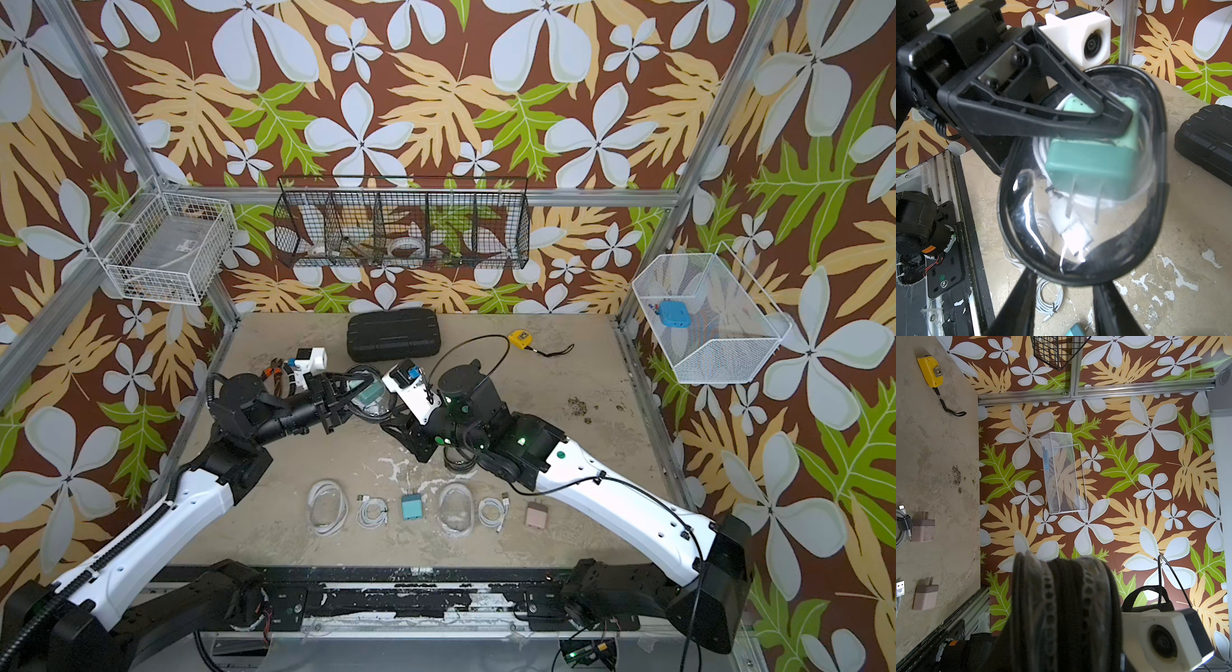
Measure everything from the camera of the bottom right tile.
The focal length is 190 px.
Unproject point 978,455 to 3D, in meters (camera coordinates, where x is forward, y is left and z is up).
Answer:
(0.704, 0.329, 0.174)

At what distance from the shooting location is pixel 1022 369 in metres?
0.651

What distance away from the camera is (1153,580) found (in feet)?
2.460

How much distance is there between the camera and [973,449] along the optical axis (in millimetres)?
674

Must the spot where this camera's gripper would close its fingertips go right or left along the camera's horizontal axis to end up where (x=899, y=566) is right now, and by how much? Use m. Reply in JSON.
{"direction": "left", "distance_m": 0.316}

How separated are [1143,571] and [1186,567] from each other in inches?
6.45

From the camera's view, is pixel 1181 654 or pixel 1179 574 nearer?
pixel 1181 654

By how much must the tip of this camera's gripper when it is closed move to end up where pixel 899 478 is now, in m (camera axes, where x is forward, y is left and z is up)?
(0.259, 0.321, 0.097)

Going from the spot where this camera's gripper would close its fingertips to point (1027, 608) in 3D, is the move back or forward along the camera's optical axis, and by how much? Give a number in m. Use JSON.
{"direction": "back", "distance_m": 0.035}

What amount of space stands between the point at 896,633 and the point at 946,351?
0.668 m

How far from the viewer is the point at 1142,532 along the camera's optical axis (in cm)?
75.9

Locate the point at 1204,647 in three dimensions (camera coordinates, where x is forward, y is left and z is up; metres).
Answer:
(0.141, -0.100, -0.096)

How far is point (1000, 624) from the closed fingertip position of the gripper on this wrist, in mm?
815

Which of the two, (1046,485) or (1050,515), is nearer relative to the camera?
(1046,485)

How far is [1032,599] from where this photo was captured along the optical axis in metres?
0.063

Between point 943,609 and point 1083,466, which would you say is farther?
point 1083,466

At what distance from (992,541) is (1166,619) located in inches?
28.89

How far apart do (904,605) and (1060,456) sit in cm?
63.8

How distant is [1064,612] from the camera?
0.216ft

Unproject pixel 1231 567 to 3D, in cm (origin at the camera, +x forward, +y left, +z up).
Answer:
(76.9, -64.9, -23.2)

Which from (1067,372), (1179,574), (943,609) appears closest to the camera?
(943,609)

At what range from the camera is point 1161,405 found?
0.796 m

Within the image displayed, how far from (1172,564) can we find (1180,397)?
63.4 centimetres

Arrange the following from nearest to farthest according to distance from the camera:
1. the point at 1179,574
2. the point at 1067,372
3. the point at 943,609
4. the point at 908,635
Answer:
the point at 908,635, the point at 943,609, the point at 1067,372, the point at 1179,574

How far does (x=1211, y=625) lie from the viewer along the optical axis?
745mm

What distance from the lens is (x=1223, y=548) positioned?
760 mm

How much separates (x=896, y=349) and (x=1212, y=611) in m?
1.186
